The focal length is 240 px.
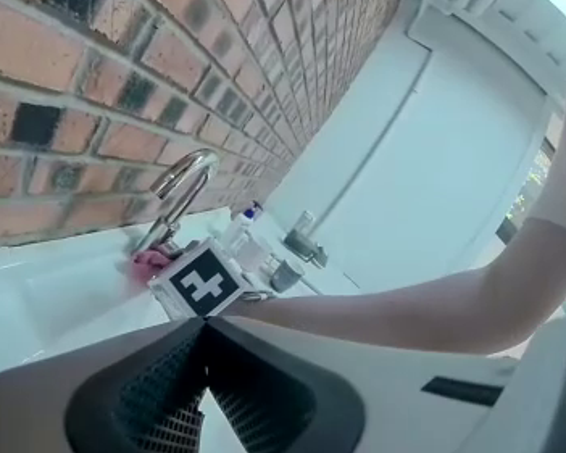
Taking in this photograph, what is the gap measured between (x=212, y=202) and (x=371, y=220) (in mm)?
1232

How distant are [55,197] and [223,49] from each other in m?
0.31

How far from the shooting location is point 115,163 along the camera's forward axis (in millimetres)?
258

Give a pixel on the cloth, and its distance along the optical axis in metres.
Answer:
(147, 261), 0.364 metres

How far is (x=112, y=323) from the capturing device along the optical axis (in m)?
0.29

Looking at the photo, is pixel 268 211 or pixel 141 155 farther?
pixel 268 211

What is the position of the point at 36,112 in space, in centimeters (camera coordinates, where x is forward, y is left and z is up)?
(12.1, 20.4, 9.5)

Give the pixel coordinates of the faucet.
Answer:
(178, 192)

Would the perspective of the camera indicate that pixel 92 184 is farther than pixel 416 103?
No

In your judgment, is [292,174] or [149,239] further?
[292,174]

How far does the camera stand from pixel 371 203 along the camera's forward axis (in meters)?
1.65

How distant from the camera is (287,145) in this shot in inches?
43.66

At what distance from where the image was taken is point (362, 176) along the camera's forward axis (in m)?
1.63

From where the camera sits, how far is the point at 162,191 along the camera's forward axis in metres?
0.25

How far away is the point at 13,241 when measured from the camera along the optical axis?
0.18 m

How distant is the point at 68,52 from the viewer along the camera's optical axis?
0.374ft

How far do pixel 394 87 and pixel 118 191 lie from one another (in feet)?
5.90

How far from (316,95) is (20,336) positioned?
111.0cm

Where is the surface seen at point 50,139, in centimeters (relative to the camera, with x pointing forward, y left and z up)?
(15.1, 21.6, 8.0)
